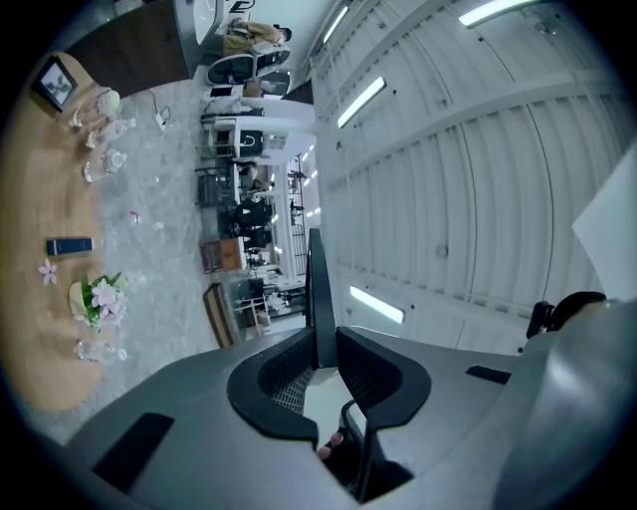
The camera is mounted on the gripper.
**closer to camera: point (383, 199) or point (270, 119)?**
point (383, 199)

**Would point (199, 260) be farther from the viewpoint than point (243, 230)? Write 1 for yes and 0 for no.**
0

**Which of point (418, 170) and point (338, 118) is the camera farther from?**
point (338, 118)

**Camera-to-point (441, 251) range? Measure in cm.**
146

